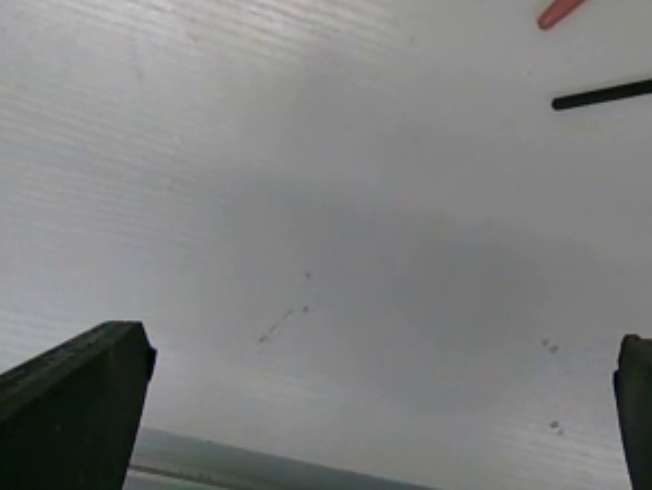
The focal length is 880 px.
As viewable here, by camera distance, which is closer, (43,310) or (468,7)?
(468,7)

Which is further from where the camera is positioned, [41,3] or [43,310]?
[43,310]

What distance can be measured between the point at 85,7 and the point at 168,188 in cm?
8.2

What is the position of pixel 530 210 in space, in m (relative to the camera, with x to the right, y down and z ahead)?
(0.094, -0.016, 0.394)

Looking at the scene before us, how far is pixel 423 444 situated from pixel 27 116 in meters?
0.23

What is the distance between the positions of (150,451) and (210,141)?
14.9cm

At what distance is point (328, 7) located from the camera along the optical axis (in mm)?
377

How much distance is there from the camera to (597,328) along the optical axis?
40.5 cm

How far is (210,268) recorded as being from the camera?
0.40m

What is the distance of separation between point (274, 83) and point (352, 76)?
0.03m

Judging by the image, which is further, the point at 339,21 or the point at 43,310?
the point at 43,310

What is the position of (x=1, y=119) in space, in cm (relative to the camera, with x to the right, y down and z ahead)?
(-13.7, -5.3, 38.6)

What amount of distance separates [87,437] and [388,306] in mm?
281

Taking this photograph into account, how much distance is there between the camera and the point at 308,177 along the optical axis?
391 mm

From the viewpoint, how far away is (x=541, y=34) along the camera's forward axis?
379 millimetres

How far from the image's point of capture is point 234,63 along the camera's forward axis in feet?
1.25

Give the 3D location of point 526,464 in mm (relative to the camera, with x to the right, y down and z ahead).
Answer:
(98, 107, 418)

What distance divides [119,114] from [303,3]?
0.303 ft

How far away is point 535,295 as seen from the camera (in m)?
0.40

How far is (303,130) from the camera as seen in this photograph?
1.269 ft

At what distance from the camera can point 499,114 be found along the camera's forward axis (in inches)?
15.18
